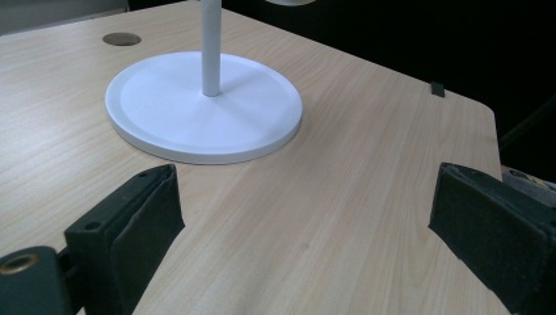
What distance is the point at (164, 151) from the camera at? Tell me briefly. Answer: Approximately 0.245 m.
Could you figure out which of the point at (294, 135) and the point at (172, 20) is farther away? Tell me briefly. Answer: The point at (172, 20) sits farther back.
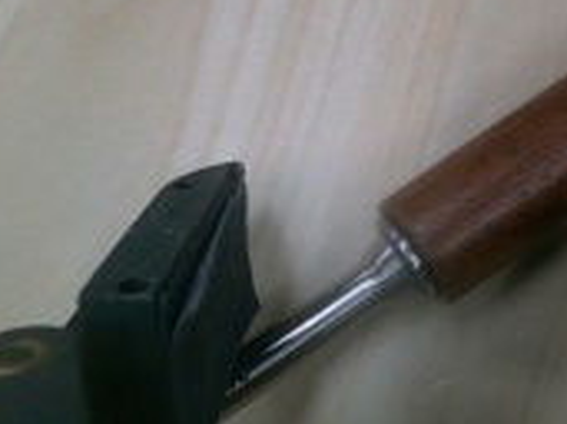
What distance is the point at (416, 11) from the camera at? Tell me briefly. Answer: Approximately 0.121 m.
